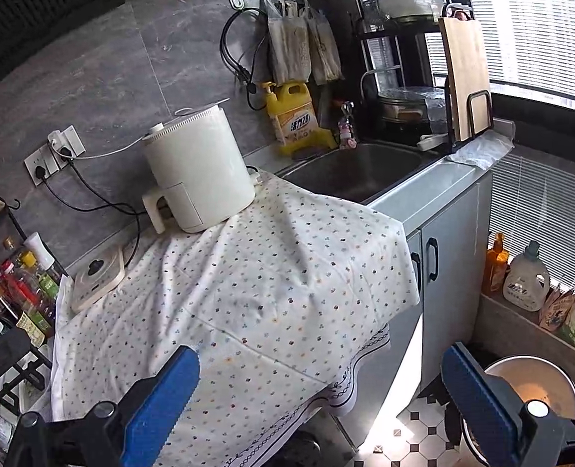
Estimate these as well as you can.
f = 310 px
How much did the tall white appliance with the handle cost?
I can't tell its price from the picture.
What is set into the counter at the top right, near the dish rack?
A dark sink.
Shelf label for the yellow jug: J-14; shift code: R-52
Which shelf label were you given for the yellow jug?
The shelf label for the yellow jug is J-14.
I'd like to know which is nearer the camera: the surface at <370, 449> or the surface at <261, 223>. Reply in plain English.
It looks like the surface at <261, 223> is nearer.
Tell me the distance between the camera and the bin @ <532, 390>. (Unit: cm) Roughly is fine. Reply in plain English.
Approximately 43 cm.
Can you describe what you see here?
I see a kitchen counter partly covered by a patterned cloth, with a white appliance, a yellow jug, a dark sink and a dish rack, grey cabinets below, and two blue gripper fingers in front.
